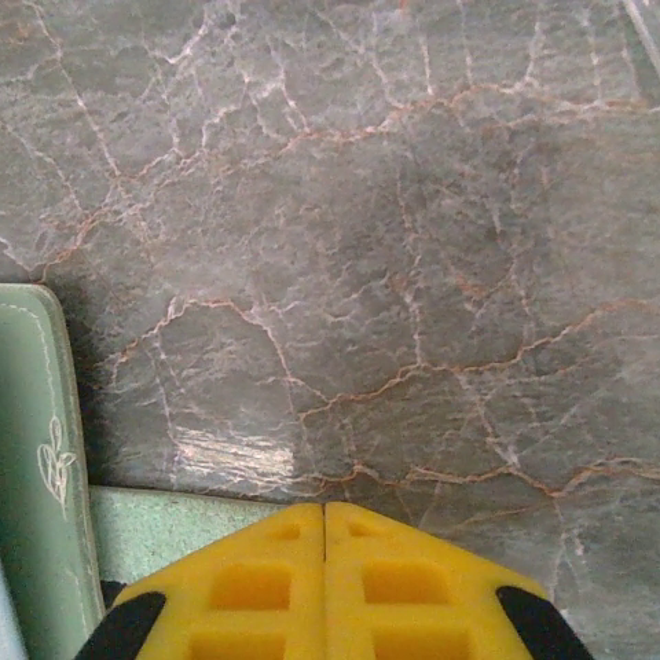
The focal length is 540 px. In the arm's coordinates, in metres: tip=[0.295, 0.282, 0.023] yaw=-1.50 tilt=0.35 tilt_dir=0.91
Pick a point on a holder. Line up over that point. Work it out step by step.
Holder: at (18, 414)
Where the gripper would land: (335, 509)
Offset right in the image ≈ -0.062 m
Offset up in the image ≈ 0.015 m
Image right, in the arm's axes = (cos(yaw), sin(yaw)) = (cos(-1.50), sin(-1.50)) = (0.071, -0.997)
Image up, in the arm's axes = (-sin(yaw), cos(yaw)) = (0.997, 0.071)
Move = offset right × image right + offset up × image up = -0.062 × (0.071, -0.997) + 0.015 × (0.997, 0.071) = (0.011, 0.063) m
New position = tip + move = (0.295, 0.282) + (0.011, 0.063) = (0.306, 0.345) m
Length of the move = √(0.011² + 0.063²) = 0.064 m
Lined up already (within 0.02 m)? 0.064 ≥ 0.02, so no
